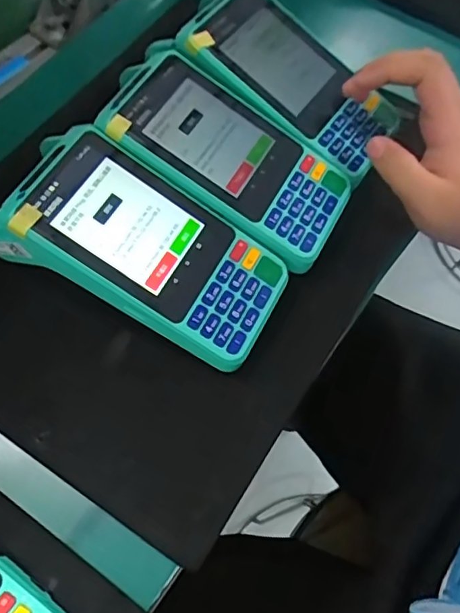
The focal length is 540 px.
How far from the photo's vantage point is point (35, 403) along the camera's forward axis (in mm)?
293

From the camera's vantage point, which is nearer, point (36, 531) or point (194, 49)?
point (36, 531)

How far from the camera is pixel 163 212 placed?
11.77 inches

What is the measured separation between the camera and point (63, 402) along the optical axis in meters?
0.29

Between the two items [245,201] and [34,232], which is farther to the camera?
[245,201]

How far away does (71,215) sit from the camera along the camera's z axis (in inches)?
11.07

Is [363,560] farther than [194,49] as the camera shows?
Yes

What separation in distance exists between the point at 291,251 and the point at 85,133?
0.13 meters

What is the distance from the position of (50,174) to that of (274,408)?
17.4 cm

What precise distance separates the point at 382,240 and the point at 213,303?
0.13 m

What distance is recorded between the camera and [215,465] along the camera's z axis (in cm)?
28.6

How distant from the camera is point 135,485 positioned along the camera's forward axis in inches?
10.94

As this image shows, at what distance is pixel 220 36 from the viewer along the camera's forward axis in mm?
345

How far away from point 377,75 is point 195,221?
13.5 cm

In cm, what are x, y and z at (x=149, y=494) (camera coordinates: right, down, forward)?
(-4.1, 9.6, 27.6)

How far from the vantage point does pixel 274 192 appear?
12.67 inches

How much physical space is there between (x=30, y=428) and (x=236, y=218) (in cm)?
16.0

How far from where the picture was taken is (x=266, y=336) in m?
0.31

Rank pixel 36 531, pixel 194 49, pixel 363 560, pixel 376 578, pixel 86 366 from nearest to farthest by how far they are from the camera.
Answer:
pixel 36 531 → pixel 86 366 → pixel 194 49 → pixel 376 578 → pixel 363 560

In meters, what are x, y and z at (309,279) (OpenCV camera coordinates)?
(0.048, -0.016, 0.331)

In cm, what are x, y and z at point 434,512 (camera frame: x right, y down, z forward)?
(16.7, 16.9, 44.5)

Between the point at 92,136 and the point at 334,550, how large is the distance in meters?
0.45

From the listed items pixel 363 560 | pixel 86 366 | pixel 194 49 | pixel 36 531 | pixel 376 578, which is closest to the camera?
pixel 36 531
